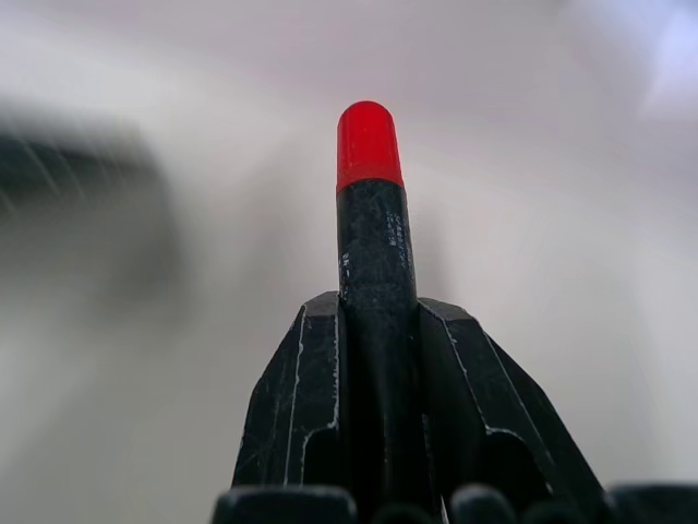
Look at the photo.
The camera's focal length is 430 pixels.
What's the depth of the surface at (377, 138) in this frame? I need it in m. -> The surface at (377, 138) sits about 0.112m away.
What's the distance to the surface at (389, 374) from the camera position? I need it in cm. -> The camera is 7.5cm from the surface at (389, 374).
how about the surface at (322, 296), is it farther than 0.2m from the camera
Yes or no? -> no
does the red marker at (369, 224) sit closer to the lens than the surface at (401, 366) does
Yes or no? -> no
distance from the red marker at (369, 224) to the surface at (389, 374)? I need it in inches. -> Looks like 1.4in.
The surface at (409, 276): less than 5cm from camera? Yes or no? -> no
